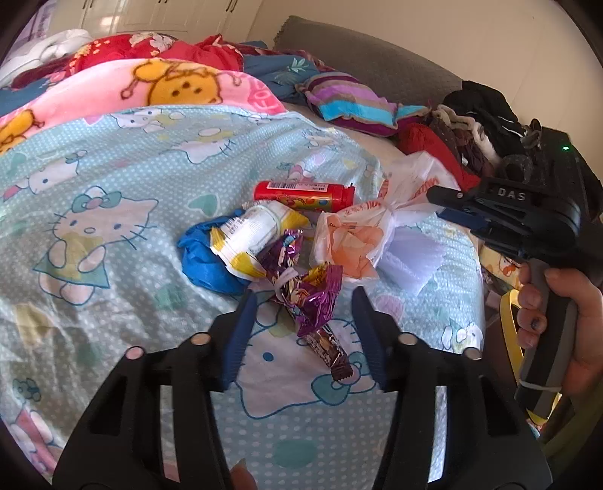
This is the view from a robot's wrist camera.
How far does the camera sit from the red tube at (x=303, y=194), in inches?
8.0 in
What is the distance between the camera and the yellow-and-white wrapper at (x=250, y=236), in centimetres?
13.8 cm
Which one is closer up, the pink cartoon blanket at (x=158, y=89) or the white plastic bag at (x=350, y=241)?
The white plastic bag
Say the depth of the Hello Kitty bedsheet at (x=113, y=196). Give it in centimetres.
15.7 cm
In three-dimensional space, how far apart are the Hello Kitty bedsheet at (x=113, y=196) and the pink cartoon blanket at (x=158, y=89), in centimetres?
27.4 cm
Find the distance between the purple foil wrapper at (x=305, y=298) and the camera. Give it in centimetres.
12.5 cm
